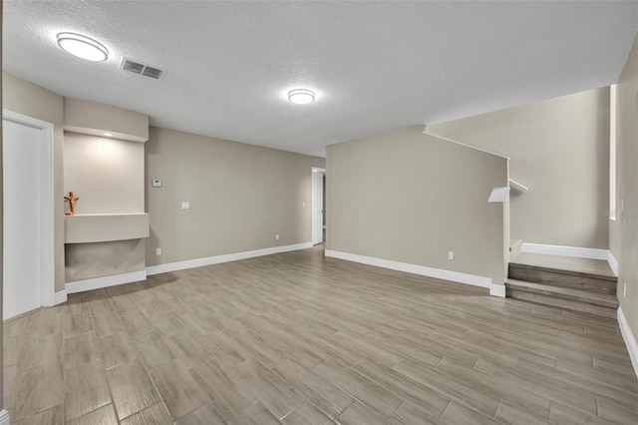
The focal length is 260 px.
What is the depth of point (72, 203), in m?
3.588
